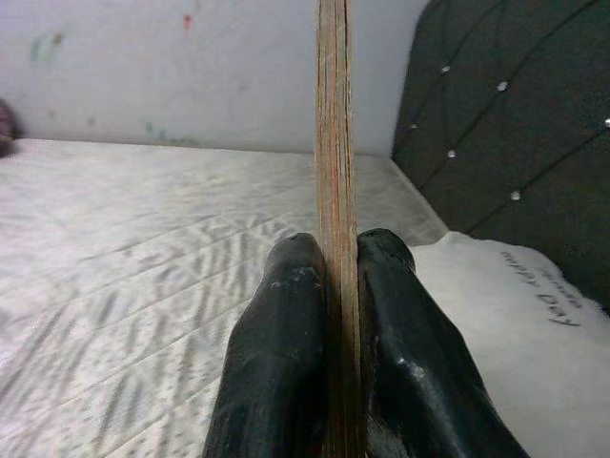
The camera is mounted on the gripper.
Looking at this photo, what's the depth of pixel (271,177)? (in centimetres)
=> about 114.6 cm
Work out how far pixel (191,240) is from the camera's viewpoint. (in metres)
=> about 0.832 m
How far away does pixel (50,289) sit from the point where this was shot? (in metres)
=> about 0.668 m
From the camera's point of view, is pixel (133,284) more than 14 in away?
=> yes
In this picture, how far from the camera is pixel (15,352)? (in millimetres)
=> about 551 mm
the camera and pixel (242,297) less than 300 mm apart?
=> no
